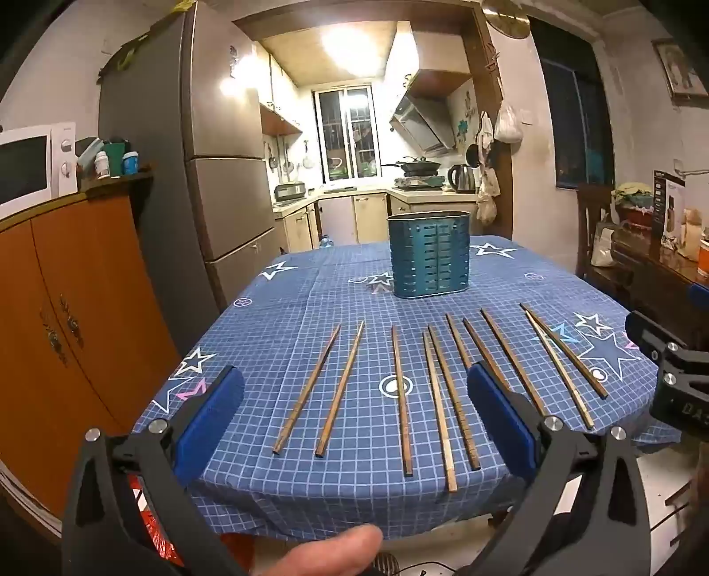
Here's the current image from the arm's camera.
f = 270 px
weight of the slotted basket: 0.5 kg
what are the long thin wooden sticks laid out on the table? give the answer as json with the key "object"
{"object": "chopsticks"}

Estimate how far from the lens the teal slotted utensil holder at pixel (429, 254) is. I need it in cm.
45.2 cm

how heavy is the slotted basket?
the slotted basket weighs 0.5 kg.

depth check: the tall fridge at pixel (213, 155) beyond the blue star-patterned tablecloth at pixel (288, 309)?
yes

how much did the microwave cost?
can't tell from the photo

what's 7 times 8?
it's 56

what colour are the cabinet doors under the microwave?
they're an orangey brown.

